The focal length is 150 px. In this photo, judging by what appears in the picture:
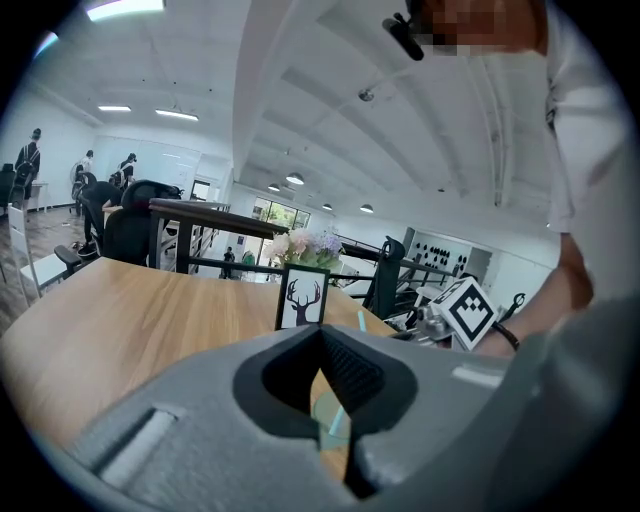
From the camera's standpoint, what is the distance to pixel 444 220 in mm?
4712

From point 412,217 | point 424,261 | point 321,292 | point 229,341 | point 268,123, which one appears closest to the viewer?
point 229,341

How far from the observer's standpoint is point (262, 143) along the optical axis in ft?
13.243

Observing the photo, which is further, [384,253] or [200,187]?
[200,187]

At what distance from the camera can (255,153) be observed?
464.2 cm

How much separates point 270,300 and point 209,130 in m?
5.250

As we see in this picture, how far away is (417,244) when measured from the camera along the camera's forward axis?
6.395m

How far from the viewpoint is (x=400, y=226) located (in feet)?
19.767

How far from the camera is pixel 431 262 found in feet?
19.938

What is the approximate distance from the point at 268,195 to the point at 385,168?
4.449 meters

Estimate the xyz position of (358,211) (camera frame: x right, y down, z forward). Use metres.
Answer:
(1.721, -1.927, 6.525)

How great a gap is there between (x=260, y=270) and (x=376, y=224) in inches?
255.22

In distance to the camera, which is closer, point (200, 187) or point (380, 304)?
point (380, 304)

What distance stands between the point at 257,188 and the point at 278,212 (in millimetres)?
1300

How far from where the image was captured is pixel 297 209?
621.1 cm

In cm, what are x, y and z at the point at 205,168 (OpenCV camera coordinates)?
(-346.5, -260.1, 355.0)

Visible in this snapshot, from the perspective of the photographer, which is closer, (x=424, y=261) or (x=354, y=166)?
(x=354, y=166)

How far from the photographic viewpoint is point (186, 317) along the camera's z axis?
0.307 metres

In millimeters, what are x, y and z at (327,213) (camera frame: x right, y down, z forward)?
(333, -1858, 6704)

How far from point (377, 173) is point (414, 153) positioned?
164.3 centimetres

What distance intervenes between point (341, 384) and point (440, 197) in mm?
6613

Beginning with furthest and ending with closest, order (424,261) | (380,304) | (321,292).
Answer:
(424,261) > (380,304) > (321,292)

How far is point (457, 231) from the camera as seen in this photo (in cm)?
451.5
